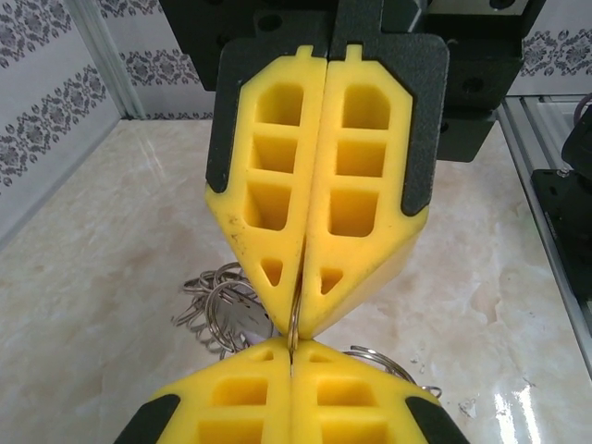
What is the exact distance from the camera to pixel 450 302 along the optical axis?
37.3 cm

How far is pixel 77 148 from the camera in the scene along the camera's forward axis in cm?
68.3

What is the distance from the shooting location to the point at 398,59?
0.078 meters

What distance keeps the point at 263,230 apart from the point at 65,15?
0.781m

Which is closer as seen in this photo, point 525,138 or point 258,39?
point 258,39

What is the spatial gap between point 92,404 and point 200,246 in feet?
0.675

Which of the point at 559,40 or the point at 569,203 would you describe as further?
the point at 559,40

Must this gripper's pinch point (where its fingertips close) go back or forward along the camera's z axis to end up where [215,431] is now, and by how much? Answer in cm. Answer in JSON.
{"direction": "back", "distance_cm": 3.4}

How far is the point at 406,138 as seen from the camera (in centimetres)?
7.7

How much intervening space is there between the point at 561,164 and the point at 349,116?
552 millimetres

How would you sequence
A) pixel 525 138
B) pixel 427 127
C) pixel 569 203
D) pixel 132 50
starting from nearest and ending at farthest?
pixel 427 127
pixel 569 203
pixel 525 138
pixel 132 50

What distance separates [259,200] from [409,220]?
3.5cm

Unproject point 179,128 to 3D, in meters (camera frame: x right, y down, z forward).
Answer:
(-0.210, -0.185, 0.694)

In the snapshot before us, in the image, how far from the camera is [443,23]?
0.336 feet

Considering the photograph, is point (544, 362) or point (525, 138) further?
point (525, 138)

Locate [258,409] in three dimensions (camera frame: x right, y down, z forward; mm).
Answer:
(-5, 31, 60)

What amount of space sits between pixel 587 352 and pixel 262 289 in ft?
1.244

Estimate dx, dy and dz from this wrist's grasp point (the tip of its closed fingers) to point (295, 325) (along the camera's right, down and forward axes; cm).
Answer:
(0.0, -1.2, -1.2)

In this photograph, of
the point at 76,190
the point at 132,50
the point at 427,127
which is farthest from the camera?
the point at 132,50

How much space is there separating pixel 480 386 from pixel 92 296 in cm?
42.6

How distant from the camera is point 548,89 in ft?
1.979

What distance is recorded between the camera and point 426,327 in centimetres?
35.8

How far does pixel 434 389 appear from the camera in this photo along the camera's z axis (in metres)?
0.317

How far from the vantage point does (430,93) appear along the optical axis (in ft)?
0.251

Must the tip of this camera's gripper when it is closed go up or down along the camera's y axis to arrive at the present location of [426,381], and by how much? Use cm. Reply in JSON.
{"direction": "down", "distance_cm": 10.6}

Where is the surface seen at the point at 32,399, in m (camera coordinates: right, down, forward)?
(-0.254, 0.172, 0.356)

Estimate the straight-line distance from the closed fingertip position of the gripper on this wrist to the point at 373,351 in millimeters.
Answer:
280
